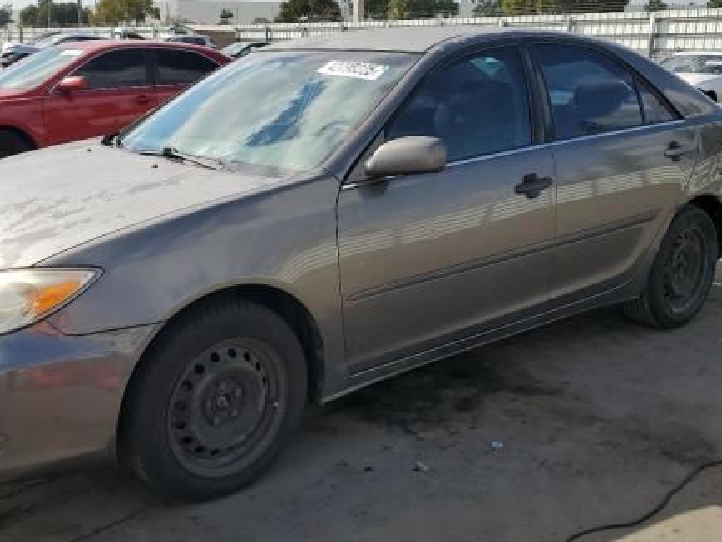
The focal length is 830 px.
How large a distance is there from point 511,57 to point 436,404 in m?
1.63

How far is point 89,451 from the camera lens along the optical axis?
2.59 meters

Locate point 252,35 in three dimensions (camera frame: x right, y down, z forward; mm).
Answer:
(-5004, -10806, 37586)

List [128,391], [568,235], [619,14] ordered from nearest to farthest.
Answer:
1. [128,391]
2. [568,235]
3. [619,14]

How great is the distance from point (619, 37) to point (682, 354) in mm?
20009

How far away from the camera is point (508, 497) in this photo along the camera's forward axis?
3075 millimetres

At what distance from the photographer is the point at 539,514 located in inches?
117

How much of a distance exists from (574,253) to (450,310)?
848 mm

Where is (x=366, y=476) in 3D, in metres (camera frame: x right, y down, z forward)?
(0.02, 0.78, 3.19)

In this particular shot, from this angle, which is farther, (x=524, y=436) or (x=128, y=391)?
(x=524, y=436)

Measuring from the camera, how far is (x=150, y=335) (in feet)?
8.55

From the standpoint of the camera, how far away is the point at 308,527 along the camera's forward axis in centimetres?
285

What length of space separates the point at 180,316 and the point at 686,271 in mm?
3259

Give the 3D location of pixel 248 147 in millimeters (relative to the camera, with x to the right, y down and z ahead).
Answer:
(-467, -516, 3412)

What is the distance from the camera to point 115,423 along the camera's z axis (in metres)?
2.62

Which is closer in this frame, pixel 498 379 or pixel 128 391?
pixel 128 391

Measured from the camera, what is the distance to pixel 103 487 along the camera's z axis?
10.1 feet

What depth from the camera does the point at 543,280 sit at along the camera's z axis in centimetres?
393

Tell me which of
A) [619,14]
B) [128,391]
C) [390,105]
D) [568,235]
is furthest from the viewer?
[619,14]

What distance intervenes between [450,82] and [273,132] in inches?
31.5

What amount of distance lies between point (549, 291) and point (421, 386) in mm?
756

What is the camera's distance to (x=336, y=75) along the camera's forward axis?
3.63 meters

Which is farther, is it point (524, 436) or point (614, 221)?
point (614, 221)
